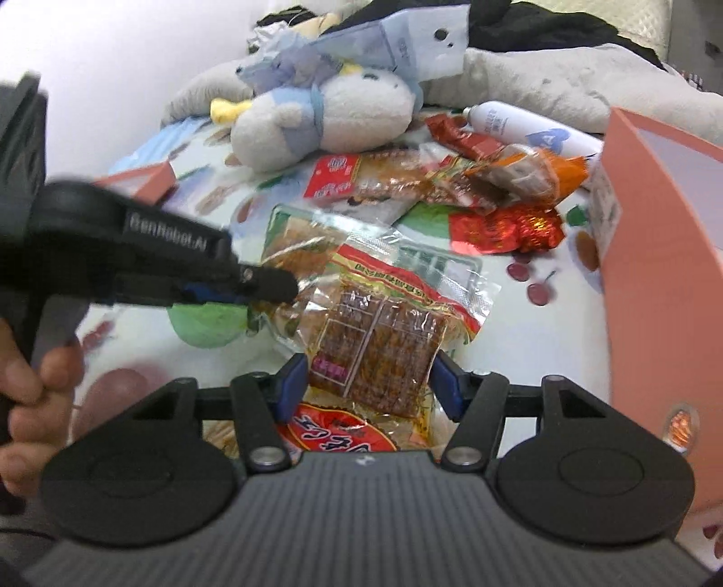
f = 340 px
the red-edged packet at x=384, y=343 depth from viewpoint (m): 0.138
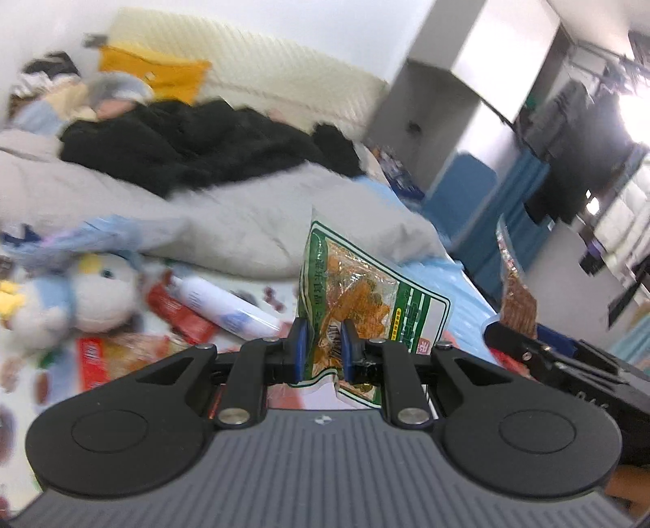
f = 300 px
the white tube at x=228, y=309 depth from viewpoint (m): 0.478
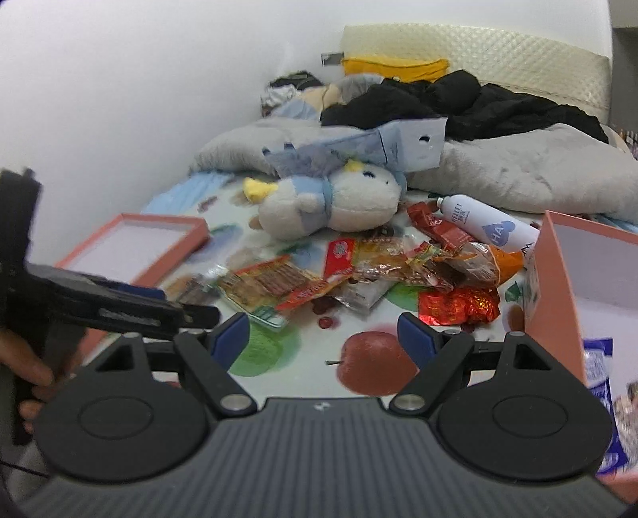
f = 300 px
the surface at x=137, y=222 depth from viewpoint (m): 0.596
